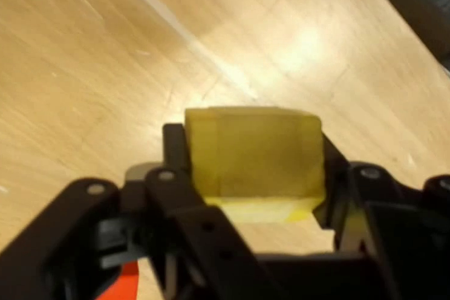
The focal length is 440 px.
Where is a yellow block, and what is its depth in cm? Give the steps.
Pixel: (254, 150)
Edge pixels: (191, 167), (324, 162)
Span in the image = √((324 - 191)² + (167 - 162)²) = 133 px
Physical span ≈ 4.2 cm
Depth = focal length · physical span / span in the image = 440 · 4.2 / 133 = 13.9 cm
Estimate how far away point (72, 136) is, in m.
0.214
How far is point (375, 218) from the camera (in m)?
0.099
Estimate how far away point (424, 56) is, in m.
0.218
